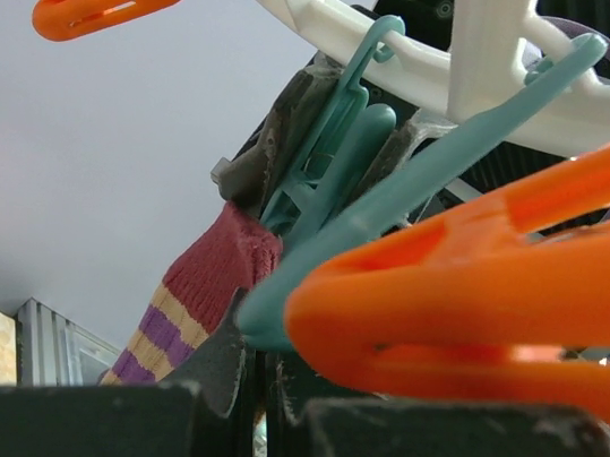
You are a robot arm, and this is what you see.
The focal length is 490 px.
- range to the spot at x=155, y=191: 29 in
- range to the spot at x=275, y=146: 5 in
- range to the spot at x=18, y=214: 26 in
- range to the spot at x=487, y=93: 4 in
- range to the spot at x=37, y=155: 24 in
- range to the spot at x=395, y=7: 9 in
